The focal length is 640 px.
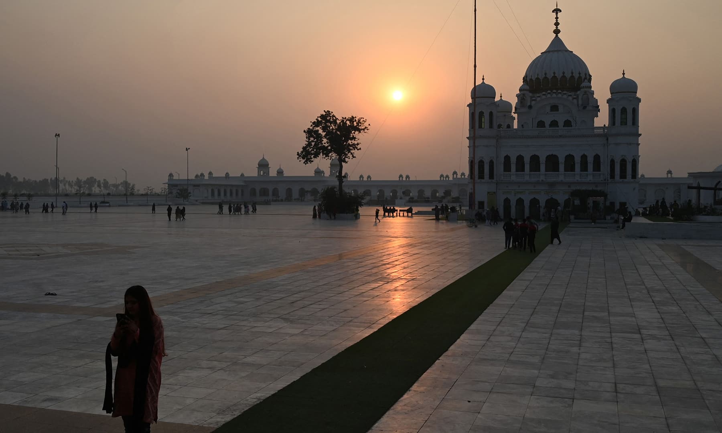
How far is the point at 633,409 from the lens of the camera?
21.7 ft

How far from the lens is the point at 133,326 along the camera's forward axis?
4656 mm

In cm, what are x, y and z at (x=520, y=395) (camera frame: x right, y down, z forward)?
(173, 195, 701)

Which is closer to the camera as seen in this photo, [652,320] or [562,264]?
[652,320]

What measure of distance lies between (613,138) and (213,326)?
48.7 meters

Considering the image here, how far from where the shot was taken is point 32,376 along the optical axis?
7648mm

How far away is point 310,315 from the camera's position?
37.8 feet

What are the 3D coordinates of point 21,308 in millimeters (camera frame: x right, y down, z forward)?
(-6301, 1716, 11953)

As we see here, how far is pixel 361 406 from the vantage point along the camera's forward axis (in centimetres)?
677

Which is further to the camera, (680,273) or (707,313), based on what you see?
(680,273)

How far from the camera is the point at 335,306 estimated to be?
40.9 ft

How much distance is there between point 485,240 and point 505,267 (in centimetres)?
1066

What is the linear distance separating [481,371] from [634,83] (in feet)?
169

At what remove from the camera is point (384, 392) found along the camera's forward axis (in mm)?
7246

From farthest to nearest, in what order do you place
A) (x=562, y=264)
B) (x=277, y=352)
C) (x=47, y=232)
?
(x=47, y=232) → (x=562, y=264) → (x=277, y=352)

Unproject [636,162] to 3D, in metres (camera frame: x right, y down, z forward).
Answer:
(22.59, -4.45, 52.75)

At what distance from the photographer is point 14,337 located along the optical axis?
31.6 ft

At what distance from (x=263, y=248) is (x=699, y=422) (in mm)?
19838

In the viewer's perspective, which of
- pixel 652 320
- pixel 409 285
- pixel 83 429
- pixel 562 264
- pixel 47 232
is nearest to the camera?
pixel 83 429

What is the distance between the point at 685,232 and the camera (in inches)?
1234

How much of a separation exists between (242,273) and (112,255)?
6.99m

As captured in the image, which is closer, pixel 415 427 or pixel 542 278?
pixel 415 427

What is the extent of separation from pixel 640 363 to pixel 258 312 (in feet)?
21.4
